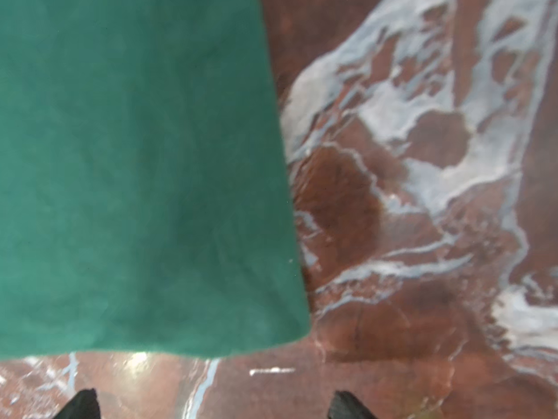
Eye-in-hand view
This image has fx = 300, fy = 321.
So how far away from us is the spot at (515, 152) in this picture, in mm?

85 millimeters

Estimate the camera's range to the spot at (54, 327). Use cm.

10.6 centimeters

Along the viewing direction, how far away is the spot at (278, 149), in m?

0.082 meters

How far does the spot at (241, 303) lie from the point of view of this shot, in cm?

10.1 centimeters

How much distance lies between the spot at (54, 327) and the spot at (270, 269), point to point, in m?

0.094 meters

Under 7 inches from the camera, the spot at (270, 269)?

yes

